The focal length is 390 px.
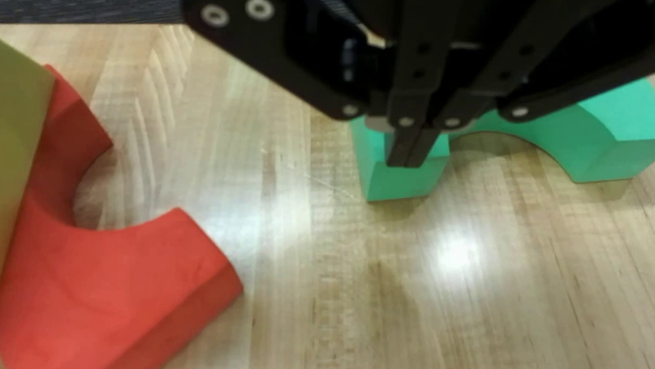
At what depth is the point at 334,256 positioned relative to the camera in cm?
18.7

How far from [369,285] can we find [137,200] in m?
0.125

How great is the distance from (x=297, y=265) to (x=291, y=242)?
0.039 ft

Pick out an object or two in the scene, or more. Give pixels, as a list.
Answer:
- yellow wedge (4,150)
- green arch-shaped block (636,115)
- red block (100,290)

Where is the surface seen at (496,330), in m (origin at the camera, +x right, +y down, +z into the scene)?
(0.072, 0.063, 0.170)

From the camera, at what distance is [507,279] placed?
0.594 ft

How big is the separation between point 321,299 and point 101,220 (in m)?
0.116

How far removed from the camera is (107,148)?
215 mm

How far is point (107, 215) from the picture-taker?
19.7 centimetres

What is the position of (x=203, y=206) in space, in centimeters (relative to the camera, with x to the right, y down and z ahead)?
(-6.3, 1.1, 20.1)

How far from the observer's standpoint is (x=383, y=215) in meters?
0.197

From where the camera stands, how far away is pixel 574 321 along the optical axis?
17.2 cm

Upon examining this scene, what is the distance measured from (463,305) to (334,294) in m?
0.057

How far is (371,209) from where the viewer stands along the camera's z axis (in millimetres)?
198

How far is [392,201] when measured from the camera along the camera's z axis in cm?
20.0
